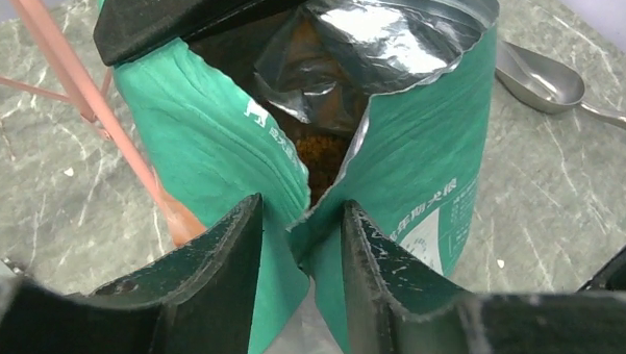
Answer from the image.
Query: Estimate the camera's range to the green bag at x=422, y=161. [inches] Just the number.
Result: 6.6
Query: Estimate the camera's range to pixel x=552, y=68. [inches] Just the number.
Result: 25.5
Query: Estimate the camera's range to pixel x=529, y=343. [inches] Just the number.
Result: 1.3
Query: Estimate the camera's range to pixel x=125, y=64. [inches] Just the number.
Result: 5.9
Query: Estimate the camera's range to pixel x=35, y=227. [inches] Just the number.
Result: 19.1
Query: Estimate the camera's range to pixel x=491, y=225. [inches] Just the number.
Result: 20.9
